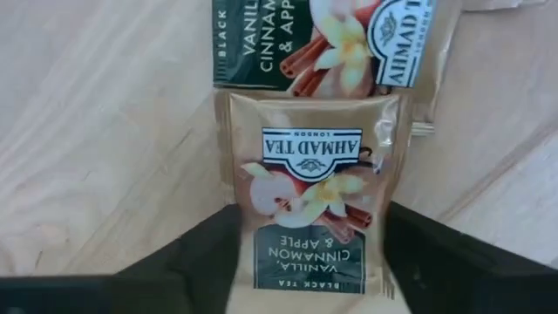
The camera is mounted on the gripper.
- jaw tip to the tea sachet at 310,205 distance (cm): 2.5
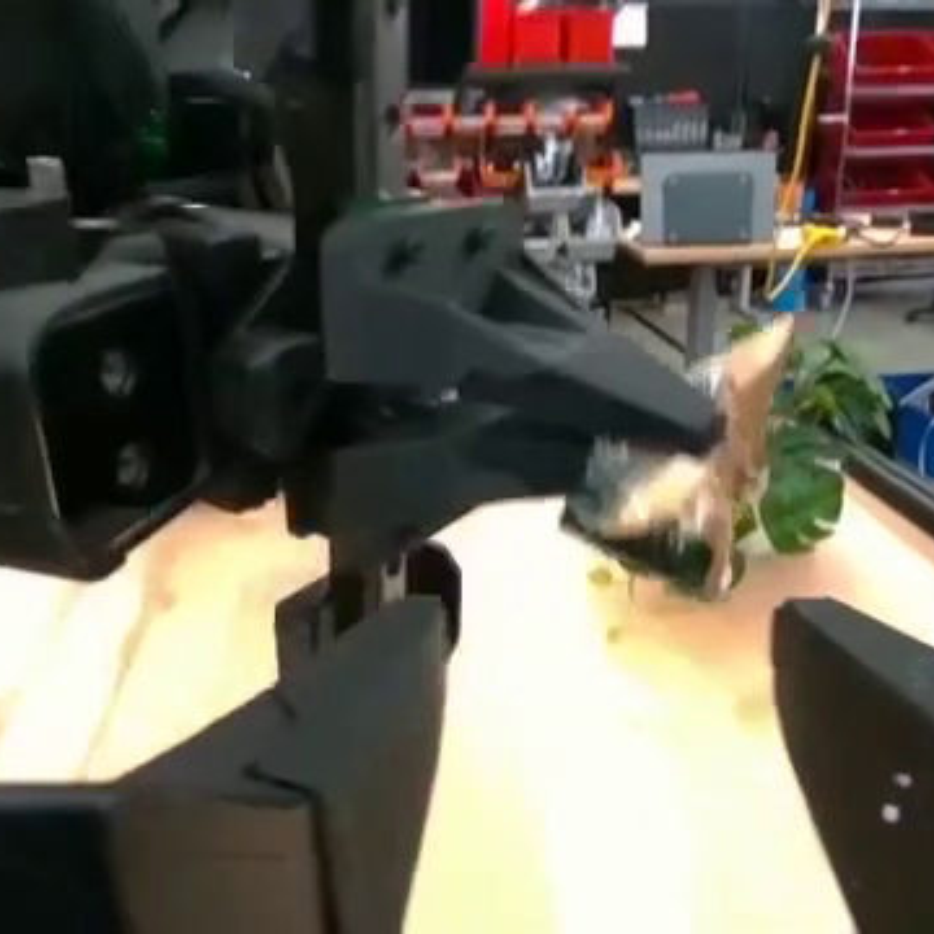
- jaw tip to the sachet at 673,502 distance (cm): 5.0
